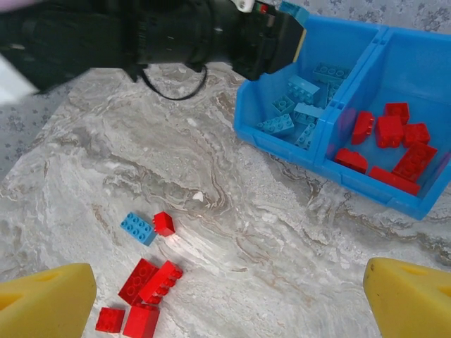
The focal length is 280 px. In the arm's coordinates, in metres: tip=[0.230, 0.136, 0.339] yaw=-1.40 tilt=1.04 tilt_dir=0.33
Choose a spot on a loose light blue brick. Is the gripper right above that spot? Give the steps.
Loose light blue brick: at (139, 228)
Going straight down, the gripper lands at: (297, 325)
Gap right in the image: about -0.243 m
Gap up in the image: about 0.155 m
Image right, in the arm's axes = (cos(yaw), sin(yaw)) = (cos(-1.40), sin(-1.40)) = (0.170, -0.985)
Image up, in the arm's axes = (-sin(yaw), cos(yaw)) = (0.985, 0.170)
Move = gap right * image right + gap up * image up = -0.243 * (0.170, -0.985) + 0.155 * (0.985, 0.170) = (0.111, 0.266) m
Goal = tip + move = (0.230, 0.136) + (0.111, 0.266) = (0.341, 0.402) m
Distance to move = sqrt(0.111^2 + 0.266^2) = 0.288 m
Lined up (within 0.02 m)? 0.288 >= 0.02, so no
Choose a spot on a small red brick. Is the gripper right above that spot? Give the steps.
Small red brick: at (163, 222)
Going straight down, the gripper lands at: (297, 325)
Gap right in the image: about -0.191 m
Gap up in the image: about 0.154 m
Image right, in the arm's axes = (cos(yaw), sin(yaw)) = (cos(-1.40), sin(-1.40)) = (0.170, -0.985)
Image up, in the arm's axes = (-sin(yaw), cos(yaw)) = (0.985, 0.170)
Move = gap right * image right + gap up * image up = -0.191 * (0.170, -0.985) + 0.154 * (0.985, 0.170) = (0.119, 0.214) m
Goal = tip + move = (0.230, 0.136) + (0.119, 0.214) = (0.349, 0.350) m
Distance to move = sqrt(0.119^2 + 0.214^2) = 0.245 m
Lined up (within 0.02 m)? 0.245 >= 0.02, so no
